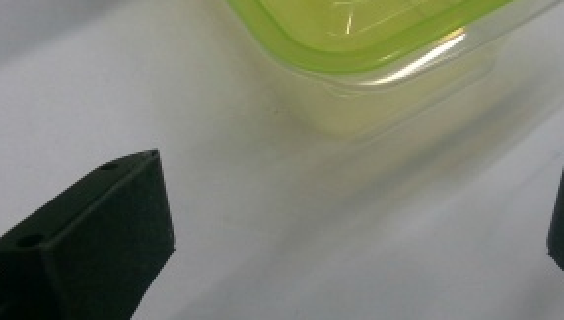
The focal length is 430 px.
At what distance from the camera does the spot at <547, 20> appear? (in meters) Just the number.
0.170
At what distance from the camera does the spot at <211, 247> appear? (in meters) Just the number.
0.134
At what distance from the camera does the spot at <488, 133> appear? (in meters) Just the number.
0.145
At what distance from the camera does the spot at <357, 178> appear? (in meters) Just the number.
0.141
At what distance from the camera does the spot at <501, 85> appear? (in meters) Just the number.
0.155
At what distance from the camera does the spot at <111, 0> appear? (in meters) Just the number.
0.197
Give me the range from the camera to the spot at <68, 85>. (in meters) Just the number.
0.174
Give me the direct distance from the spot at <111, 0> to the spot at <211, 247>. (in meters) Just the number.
0.125
